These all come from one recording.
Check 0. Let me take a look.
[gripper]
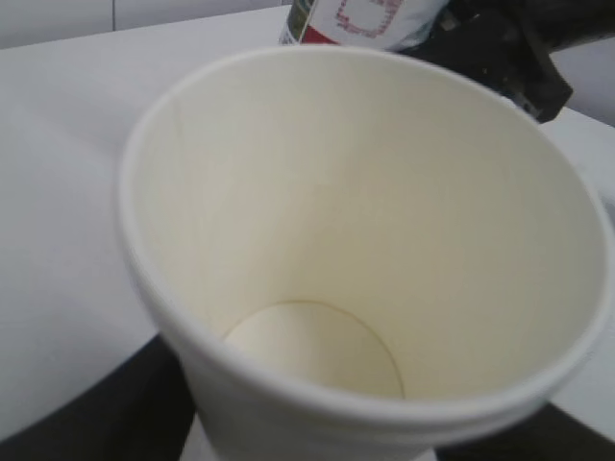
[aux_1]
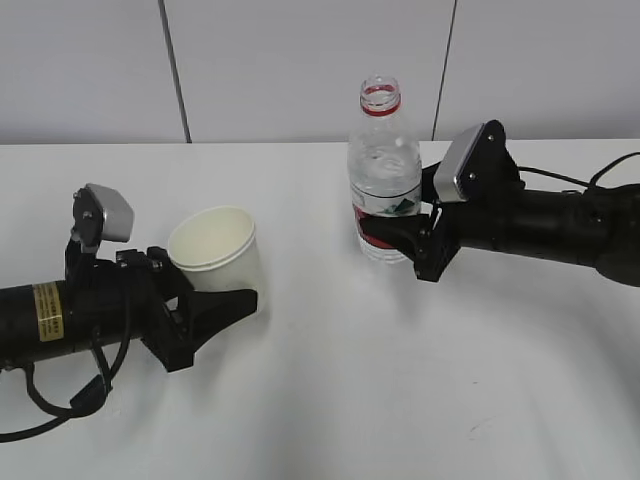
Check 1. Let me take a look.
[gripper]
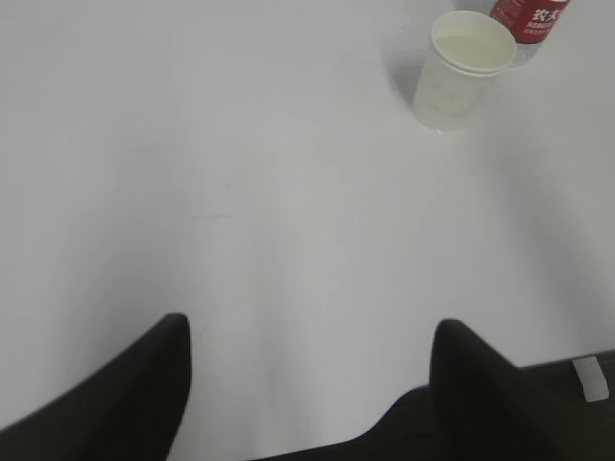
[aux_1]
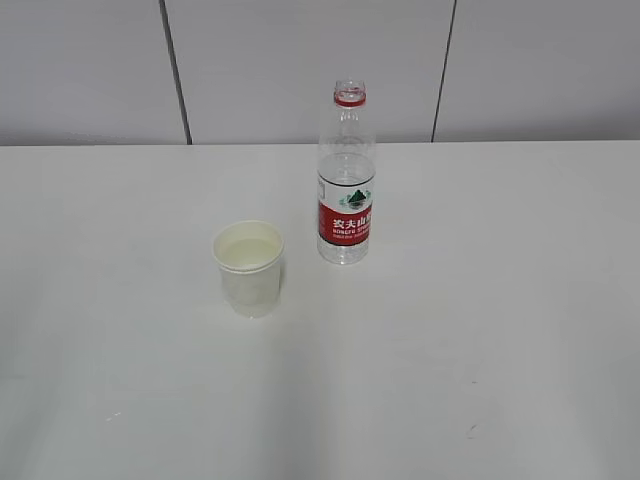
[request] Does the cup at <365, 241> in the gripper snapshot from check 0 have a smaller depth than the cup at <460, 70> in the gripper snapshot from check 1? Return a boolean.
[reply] True
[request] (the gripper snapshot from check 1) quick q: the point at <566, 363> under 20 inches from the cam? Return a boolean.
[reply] True
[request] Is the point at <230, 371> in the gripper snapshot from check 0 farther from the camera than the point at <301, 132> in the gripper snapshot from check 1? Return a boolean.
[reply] False
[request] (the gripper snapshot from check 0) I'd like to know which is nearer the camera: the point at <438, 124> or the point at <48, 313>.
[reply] The point at <438, 124>.
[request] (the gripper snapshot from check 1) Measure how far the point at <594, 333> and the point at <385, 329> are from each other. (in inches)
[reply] Around 6 inches.
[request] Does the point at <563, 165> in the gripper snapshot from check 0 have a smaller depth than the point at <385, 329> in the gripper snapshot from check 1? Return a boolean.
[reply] True
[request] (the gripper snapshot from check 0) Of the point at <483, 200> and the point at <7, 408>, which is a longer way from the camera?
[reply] The point at <7, 408>.
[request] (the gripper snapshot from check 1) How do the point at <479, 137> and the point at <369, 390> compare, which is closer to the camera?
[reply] The point at <369, 390>.
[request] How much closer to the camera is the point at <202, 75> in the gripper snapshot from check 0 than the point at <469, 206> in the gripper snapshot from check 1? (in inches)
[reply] 13 inches.
